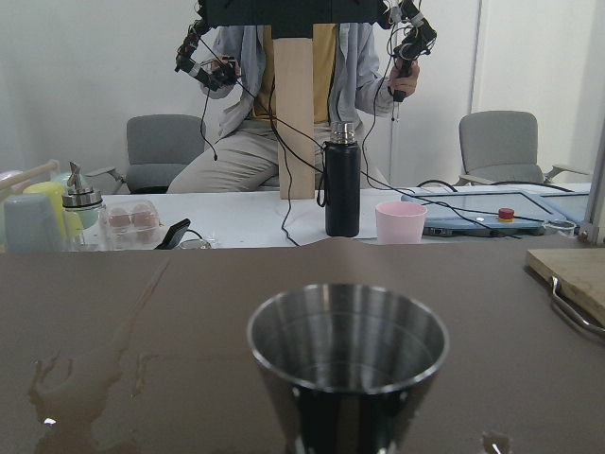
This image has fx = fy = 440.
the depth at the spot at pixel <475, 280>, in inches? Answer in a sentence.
In camera coordinates, the spot at pixel <475, 280> has a depth of 18.8 inches.

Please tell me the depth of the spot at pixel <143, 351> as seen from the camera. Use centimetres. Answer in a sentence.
In camera coordinates, the spot at pixel <143, 351> has a depth of 36.9 centimetres.

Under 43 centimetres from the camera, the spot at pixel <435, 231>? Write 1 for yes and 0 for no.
0

